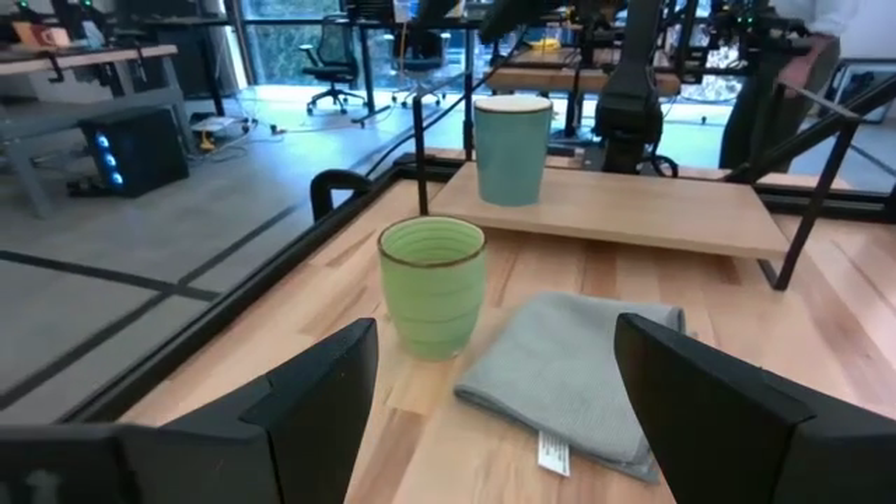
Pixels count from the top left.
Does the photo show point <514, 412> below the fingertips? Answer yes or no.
Yes
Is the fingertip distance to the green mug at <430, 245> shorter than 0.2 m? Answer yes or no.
No
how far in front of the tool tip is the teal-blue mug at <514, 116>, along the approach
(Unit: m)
0.424
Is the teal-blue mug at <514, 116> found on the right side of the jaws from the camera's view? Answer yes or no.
Yes
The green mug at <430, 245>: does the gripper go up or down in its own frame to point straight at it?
down
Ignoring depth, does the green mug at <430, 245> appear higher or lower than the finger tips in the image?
Higher
